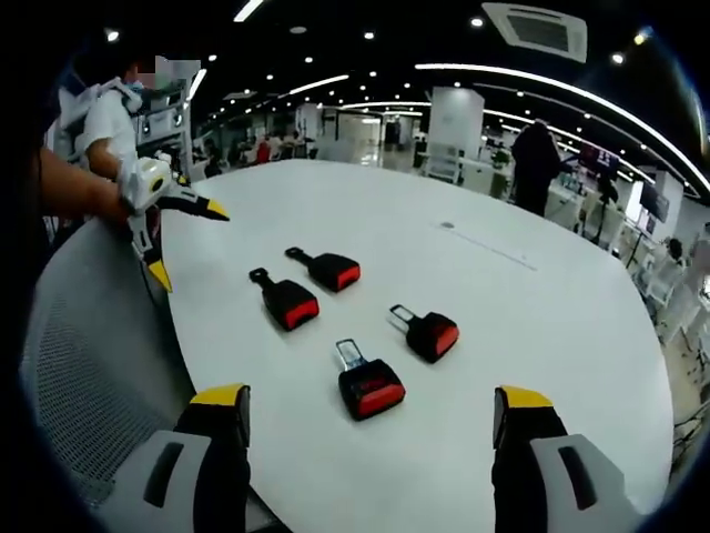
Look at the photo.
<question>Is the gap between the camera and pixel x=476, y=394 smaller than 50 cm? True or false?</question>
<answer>True</answer>
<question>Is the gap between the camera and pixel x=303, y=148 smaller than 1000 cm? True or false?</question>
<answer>True</answer>
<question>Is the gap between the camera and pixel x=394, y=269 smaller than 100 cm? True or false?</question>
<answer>True</answer>
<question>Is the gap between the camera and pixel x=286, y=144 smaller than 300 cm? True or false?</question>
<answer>False</answer>
